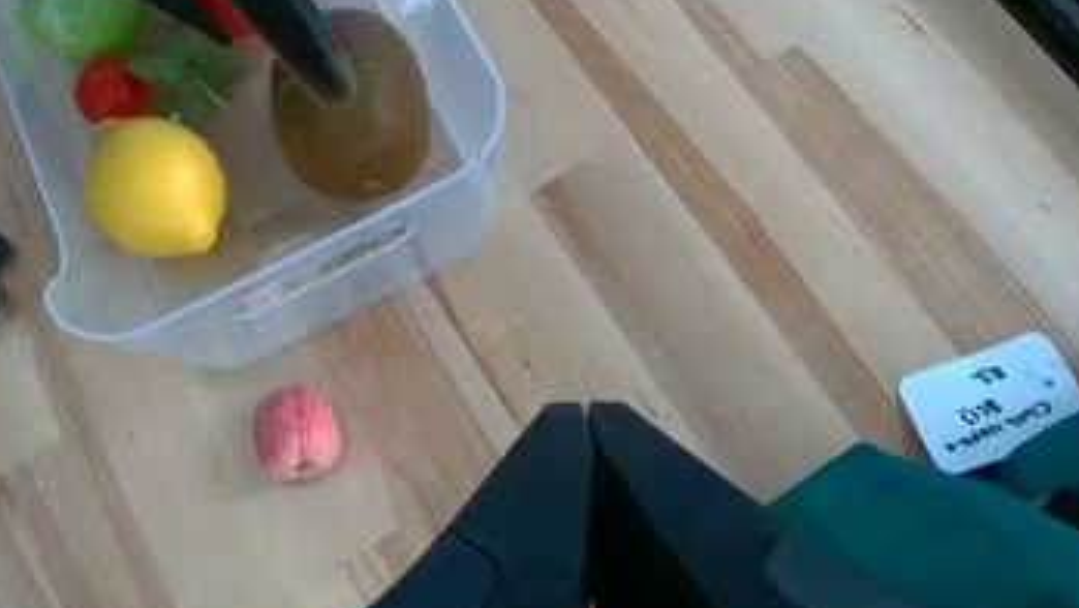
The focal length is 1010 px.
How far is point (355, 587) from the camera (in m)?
0.32
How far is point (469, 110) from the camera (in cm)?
37.7
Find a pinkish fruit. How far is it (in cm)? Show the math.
Pixel: (299, 432)
Opposite edges: (299, 386), (299, 479)
Span in the image = 479 − 386 = 93 px
True span ≈ 3.0 cm
Distance = focal length × true span / span in the image = 1010 × 3.0 / 93 = 32.6 cm
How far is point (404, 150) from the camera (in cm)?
34.3
